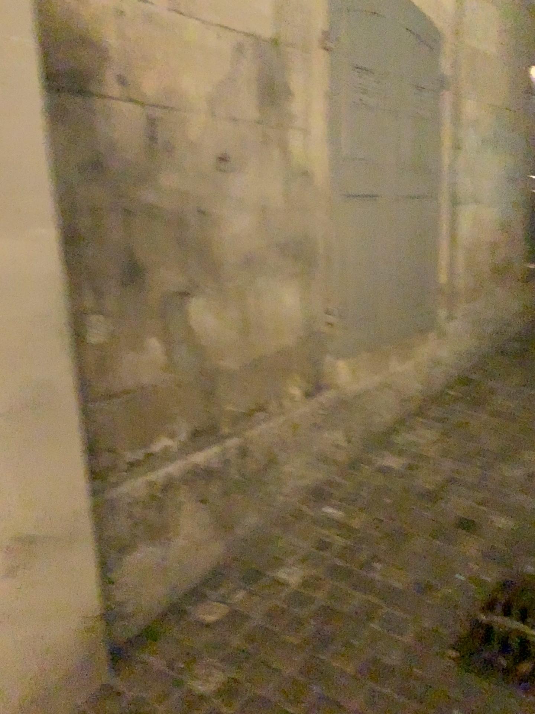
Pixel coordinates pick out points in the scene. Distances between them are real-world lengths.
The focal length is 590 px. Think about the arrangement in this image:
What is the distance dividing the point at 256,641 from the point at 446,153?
3131mm

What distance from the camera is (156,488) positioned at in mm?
2113

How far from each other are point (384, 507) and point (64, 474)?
1.44 metres

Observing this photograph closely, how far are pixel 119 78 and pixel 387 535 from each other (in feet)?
6.35

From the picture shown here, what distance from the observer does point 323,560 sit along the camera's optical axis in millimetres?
2275

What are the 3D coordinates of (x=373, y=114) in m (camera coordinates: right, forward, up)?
(0.55, 3.04, 1.20)

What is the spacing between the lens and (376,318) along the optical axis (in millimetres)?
3281

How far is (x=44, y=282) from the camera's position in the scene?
1.62 metres

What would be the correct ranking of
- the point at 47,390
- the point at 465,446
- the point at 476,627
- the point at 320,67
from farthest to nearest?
the point at 465,446 > the point at 320,67 > the point at 476,627 > the point at 47,390

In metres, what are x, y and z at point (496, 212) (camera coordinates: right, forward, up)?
(1.76, 4.55, 1.05)

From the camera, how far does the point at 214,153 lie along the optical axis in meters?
2.19

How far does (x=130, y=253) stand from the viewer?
6.38 ft

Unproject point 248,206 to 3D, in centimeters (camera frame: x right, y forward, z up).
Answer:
(-7, 237, 57)

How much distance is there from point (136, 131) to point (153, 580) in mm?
1547

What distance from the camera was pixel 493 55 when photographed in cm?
422

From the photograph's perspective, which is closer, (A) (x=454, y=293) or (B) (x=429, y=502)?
(B) (x=429, y=502)

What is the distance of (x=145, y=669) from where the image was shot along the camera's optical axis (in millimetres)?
1856

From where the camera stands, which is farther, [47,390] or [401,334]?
[401,334]

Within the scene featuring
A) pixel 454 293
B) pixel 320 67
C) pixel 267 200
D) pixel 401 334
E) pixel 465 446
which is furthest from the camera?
pixel 454 293

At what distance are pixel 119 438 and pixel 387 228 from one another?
6.54ft

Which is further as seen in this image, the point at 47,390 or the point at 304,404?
the point at 304,404

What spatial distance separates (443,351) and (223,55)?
8.26 feet

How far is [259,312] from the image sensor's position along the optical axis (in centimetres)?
249
